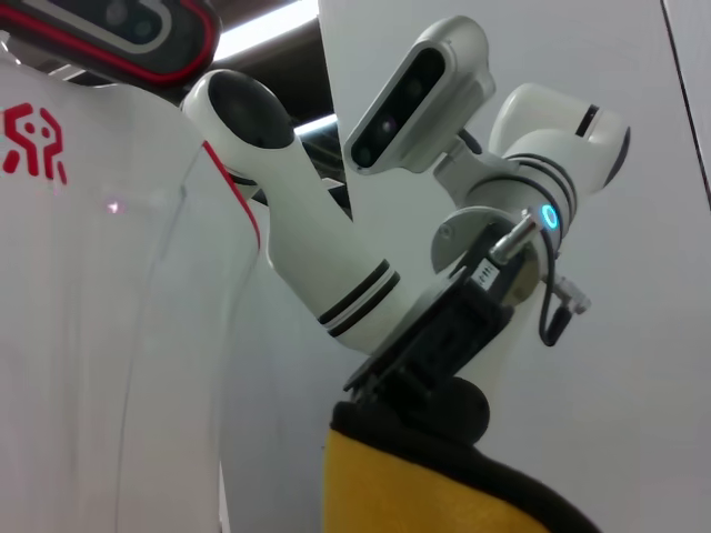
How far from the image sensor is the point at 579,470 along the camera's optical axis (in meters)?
0.75

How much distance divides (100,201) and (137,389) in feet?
0.26

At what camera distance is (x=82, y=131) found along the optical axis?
11.10 inches

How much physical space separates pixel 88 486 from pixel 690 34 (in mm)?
700

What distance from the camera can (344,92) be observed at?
0.85 metres

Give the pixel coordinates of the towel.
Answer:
(411, 489)

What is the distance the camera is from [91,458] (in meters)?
0.26

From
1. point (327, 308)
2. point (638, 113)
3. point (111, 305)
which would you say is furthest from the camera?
point (638, 113)

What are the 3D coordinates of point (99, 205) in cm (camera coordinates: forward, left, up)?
(28.4, 11.0, 2.6)

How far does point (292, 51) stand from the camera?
11.459ft

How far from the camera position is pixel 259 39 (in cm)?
336.3

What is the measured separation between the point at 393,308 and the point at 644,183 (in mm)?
376

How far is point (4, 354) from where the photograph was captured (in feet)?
0.75

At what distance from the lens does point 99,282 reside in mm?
275

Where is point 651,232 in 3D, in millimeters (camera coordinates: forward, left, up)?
(714, -304, 37)

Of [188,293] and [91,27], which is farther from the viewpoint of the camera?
[188,293]

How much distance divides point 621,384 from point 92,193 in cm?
61.6

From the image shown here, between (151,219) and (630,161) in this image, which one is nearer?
(151,219)
